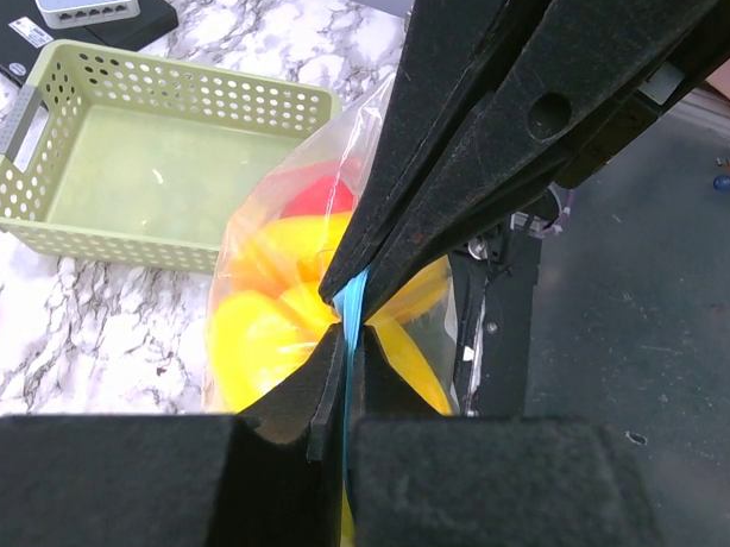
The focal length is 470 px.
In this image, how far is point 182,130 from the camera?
54.9cm

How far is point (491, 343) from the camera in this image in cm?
51.7

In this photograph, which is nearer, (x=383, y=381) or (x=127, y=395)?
(x=383, y=381)

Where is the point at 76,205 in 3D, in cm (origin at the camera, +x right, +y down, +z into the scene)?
(-30.1, -7.1, 48.9)

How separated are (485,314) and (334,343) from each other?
0.430 metres

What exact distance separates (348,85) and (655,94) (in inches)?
22.50

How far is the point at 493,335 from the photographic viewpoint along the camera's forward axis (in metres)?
0.521

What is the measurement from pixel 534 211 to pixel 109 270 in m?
0.499

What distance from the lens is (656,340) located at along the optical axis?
1.837 ft

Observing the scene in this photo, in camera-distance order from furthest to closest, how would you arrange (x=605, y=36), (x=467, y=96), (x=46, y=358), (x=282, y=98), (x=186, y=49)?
1. (x=186, y=49)
2. (x=282, y=98)
3. (x=46, y=358)
4. (x=467, y=96)
5. (x=605, y=36)

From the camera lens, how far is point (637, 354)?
54.7 cm

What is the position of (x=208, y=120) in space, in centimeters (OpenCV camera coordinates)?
(-18.4, -18.0, 55.3)

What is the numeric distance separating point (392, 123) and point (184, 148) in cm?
49.4

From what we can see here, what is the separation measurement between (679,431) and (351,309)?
55.8 cm

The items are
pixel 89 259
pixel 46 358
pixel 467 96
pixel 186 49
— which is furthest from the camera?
pixel 186 49

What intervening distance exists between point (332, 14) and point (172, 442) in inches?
29.71

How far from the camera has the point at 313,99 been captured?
516 mm

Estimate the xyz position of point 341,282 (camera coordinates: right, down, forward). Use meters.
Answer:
(-0.007, 0.003, 0.133)

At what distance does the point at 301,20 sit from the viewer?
660 millimetres

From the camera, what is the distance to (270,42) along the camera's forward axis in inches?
24.95

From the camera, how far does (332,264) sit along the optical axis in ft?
0.437

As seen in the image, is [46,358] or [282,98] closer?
[46,358]

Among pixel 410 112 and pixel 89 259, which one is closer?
pixel 410 112
